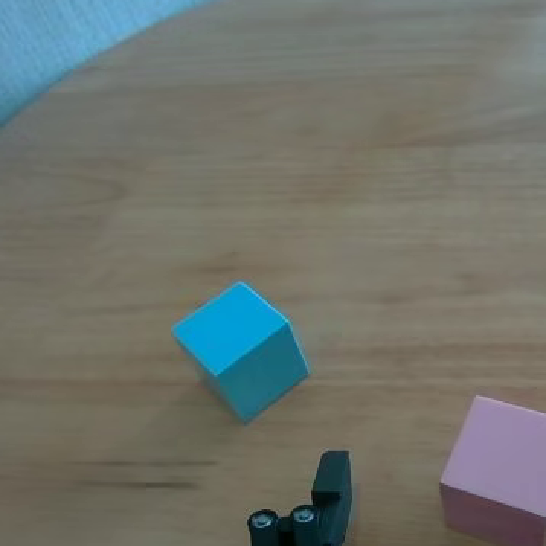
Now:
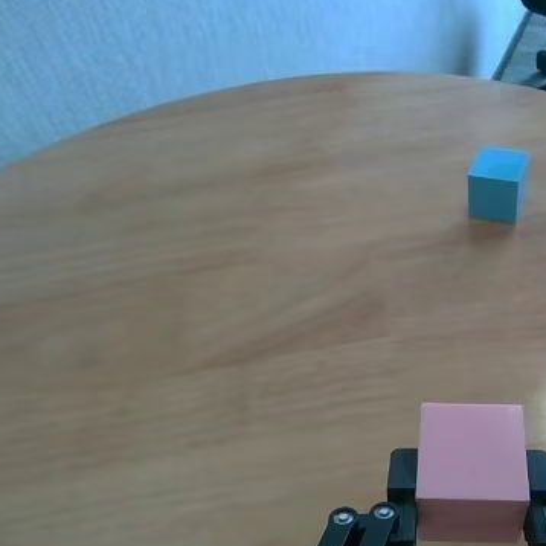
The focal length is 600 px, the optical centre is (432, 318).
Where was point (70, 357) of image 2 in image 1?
[294, 125]
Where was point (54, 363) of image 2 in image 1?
[280, 128]
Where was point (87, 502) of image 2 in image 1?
[305, 225]
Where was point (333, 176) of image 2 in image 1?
[543, 16]
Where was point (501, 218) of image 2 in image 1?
out of view
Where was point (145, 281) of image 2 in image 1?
[361, 79]
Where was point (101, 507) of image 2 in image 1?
[317, 229]
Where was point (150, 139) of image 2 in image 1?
out of view
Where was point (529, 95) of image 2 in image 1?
out of view
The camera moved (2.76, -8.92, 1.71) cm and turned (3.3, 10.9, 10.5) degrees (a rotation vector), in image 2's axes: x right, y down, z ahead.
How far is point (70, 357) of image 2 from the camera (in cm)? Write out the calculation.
In image 1: (294, 125)
Lens distortion: small
Corrected for the turn = (294, 125) rotated by (-3.3, -10.9, -10.5) degrees = (138, 191)
Shift in y = 191 − 357 = -166 px
Pixels from centre = 191 − 318 = -127 px
Depth = (focal length × move down − pixels from centre × move ahead) ÷ shift = (600 × (-8.92) − (-127) × 1.71) ÷ (-166) = (-5352 − (-217.17)) ÷ (-166) = -5134.83 ÷ (-166) = 30.9 cm
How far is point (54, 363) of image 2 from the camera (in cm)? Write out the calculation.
In image 1: (280, 128)
Lens distortion: small
Corrected for the turn = (280, 128) rotated by (-3.3, -10.9, -10.5) degrees = (123, 196)
Shift in y = 196 − 363 = -167 px
Pixels from centre = 196 − 318 = -122 px
Depth = (focal length × move down − pixels from centre × move ahead) ÷ shift = (600 × (-8.92) − (-122) × 1.71) ÷ (-167) = (-5352 − (-208.62)) ÷ (-167) = -5143.38 ÷ (-167) = 30.8 cm
